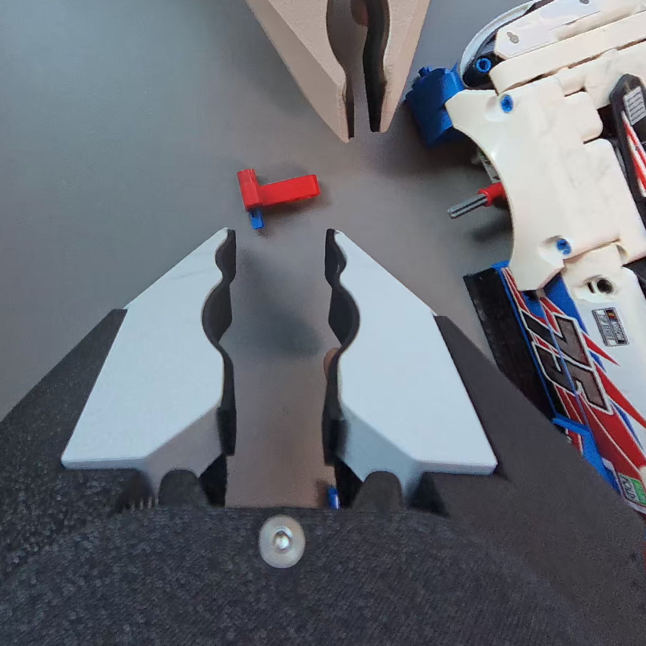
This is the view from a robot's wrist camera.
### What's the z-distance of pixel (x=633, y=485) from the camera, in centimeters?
15.0cm

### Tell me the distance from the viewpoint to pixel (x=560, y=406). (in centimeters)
16.7cm

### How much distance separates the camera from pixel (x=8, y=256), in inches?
5.6in

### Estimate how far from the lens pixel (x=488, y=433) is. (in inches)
2.9in

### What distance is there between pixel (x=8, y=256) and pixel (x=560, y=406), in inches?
8.9in

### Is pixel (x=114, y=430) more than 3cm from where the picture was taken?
yep

